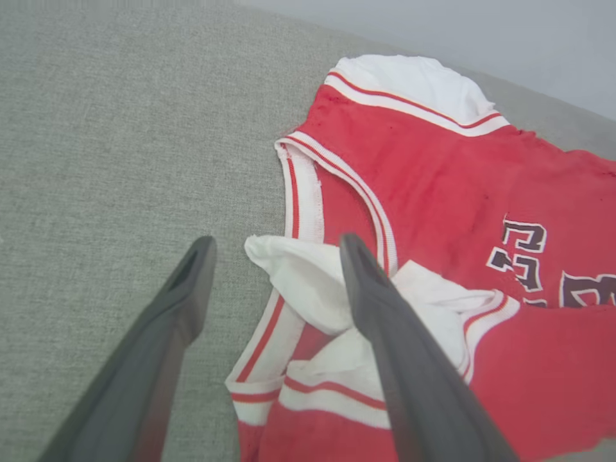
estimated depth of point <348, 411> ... 14 cm
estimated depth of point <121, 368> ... 6 cm
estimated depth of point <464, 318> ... 18 cm
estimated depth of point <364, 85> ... 25 cm
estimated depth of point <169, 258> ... 16 cm
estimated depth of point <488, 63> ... 54 cm
